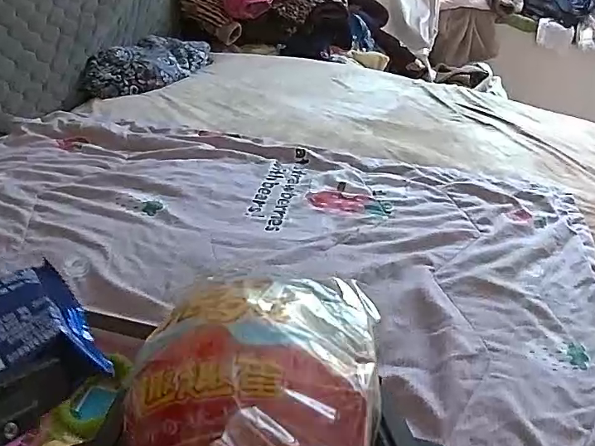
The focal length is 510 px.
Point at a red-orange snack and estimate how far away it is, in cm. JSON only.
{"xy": [253, 407], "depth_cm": 7.8}
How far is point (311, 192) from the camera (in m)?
0.704
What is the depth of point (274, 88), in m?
1.212
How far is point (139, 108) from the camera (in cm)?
104.5
